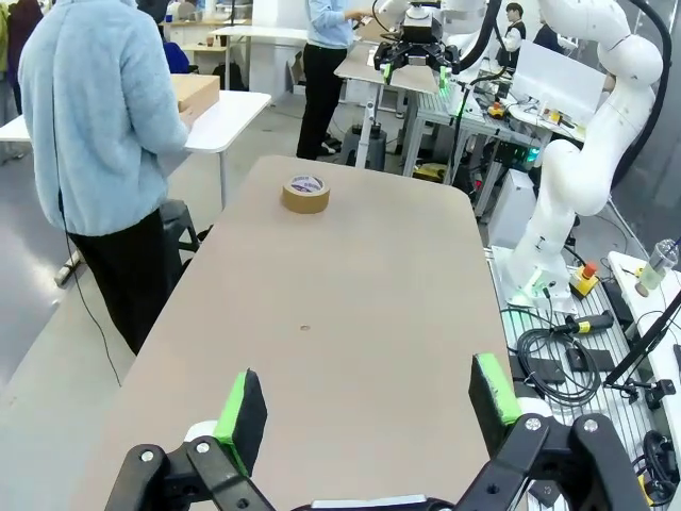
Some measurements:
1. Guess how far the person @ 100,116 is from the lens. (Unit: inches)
25.0
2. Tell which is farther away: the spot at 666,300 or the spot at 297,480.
spot at 666,300
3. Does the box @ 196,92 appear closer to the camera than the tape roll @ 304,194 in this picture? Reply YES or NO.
NO
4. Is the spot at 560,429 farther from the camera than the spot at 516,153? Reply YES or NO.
NO
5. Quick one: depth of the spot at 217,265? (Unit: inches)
27.5
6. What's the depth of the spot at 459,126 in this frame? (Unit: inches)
86.2
